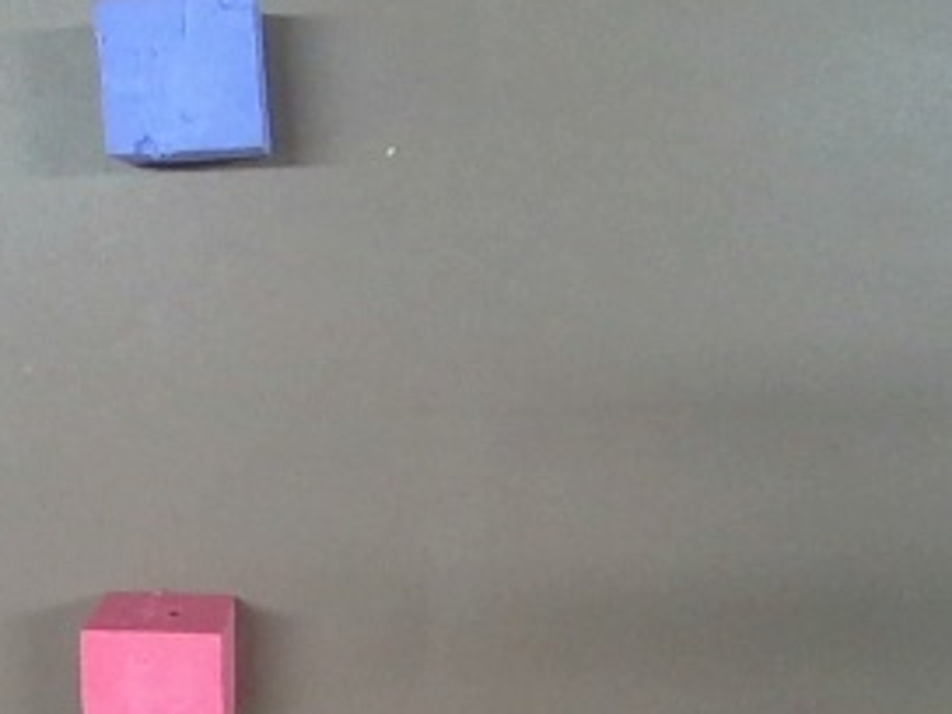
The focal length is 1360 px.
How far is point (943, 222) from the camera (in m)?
0.570
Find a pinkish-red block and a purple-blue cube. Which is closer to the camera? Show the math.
Pinkish-red block: pixel (155, 645), depth: about 56.4 cm
Purple-blue cube: pixel (180, 50), depth: about 51.2 cm
Comparison: 51.2 < 56.4
Answer: purple-blue cube
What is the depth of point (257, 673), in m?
0.626
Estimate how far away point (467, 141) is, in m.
0.570
